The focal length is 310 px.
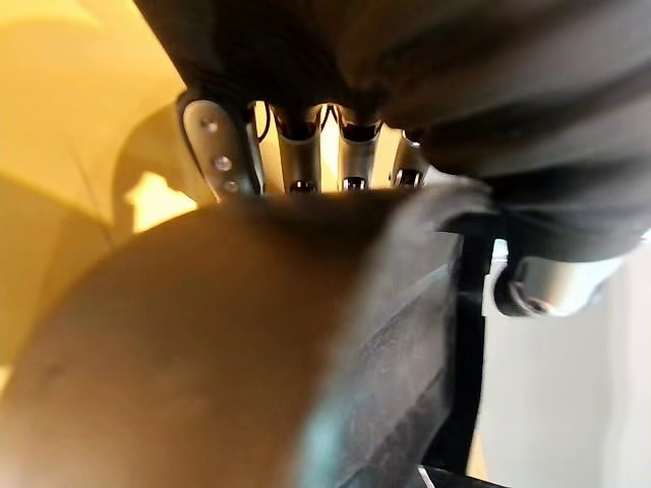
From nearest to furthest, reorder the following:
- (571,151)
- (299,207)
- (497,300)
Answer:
(571,151)
(299,207)
(497,300)

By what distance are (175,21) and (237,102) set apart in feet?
0.06

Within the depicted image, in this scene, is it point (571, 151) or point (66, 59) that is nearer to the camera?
point (571, 151)

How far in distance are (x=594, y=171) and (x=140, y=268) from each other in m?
0.09

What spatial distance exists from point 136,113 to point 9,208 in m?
0.04

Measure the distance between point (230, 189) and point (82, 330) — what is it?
4.8 centimetres

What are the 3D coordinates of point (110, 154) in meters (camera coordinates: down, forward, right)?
(-0.028, 0.085, -0.062)

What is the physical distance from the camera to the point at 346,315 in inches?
2.14

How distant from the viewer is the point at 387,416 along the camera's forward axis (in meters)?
0.06

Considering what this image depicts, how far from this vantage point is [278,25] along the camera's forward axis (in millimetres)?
49

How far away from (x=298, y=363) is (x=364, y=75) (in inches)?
1.90

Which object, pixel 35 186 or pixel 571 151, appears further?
pixel 35 186

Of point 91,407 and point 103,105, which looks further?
point 103,105

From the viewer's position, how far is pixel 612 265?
0.205 feet

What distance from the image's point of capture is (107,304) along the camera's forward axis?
0.235ft

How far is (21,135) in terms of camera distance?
74mm

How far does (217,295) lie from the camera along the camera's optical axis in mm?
64

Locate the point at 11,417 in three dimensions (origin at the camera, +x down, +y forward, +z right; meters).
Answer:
(0.034, 0.063, -0.068)

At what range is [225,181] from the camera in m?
0.08

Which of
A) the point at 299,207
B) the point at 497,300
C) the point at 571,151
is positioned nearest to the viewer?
the point at 571,151

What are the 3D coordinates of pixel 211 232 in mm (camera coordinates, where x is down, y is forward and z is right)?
(-6, 76, -31)

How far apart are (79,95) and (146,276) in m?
0.05

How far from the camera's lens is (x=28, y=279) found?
3.95 inches
